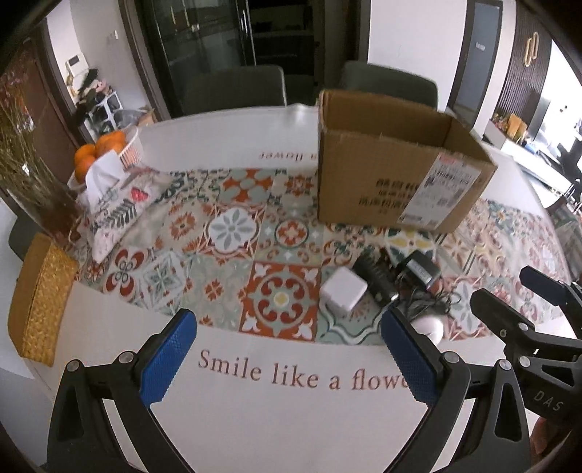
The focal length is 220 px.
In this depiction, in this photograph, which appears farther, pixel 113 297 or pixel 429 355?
pixel 113 297

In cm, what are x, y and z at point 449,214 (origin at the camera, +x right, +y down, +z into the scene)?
(23.4, -4.8, 26.2)

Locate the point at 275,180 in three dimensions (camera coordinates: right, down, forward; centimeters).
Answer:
(-2.4, -12.0, 38.8)

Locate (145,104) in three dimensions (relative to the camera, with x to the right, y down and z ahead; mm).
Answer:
(-1147, -1147, 1240)

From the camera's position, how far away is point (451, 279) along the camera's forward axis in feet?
0.881

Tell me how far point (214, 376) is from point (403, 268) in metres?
0.273

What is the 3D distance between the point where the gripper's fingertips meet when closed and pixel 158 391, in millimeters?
87

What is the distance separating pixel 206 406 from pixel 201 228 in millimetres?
265

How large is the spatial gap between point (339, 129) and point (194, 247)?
0.302 m

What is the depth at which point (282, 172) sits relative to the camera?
399mm

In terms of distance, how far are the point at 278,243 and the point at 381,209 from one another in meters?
0.151

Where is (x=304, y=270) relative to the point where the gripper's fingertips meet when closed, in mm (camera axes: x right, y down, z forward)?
(21, -4, 165)

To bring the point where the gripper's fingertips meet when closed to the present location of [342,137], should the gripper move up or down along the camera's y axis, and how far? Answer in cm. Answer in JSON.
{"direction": "up", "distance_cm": 14.5}

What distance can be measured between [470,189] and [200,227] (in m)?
0.405

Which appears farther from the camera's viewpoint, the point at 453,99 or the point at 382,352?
the point at 453,99

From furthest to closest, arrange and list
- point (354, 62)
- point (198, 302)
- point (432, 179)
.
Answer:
point (354, 62) > point (198, 302) > point (432, 179)

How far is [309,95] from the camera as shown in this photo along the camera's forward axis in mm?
2093

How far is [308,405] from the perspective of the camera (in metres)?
0.208

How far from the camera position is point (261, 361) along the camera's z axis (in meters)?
0.239

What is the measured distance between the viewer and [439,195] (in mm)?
237

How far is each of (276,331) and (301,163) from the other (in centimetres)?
30.6

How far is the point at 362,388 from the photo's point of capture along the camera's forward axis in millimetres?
213

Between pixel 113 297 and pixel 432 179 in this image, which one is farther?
pixel 113 297

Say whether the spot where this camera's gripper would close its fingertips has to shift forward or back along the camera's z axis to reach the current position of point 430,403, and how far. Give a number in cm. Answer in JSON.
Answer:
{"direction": "back", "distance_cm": 7.8}

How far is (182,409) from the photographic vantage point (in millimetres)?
205

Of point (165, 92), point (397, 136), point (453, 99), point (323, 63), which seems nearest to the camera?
point (397, 136)

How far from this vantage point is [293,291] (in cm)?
28.1
